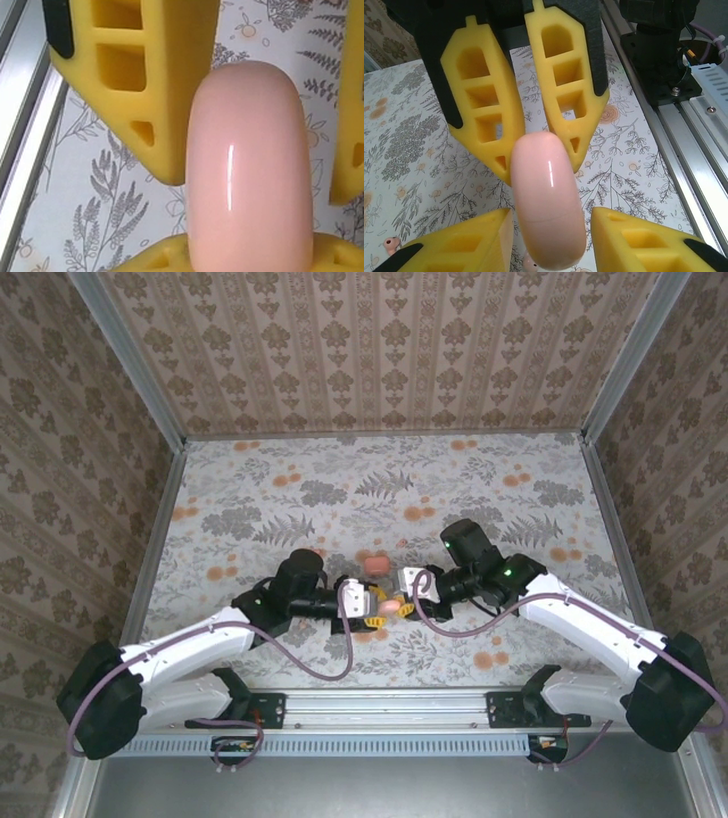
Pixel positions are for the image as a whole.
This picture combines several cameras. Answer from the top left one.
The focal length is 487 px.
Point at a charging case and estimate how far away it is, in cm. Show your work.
Pixel: (250, 193)
Opposite edges: (185, 197), (311, 197)
Apparent size = 311 - 185 = 126 px
True size: about 2.0 cm
Distance from the camera = focal length * true size / apparent size = 487 * 2.0 / 126 = 7.7 cm
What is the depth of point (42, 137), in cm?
27.2
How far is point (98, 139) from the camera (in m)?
0.27
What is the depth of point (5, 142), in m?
0.27
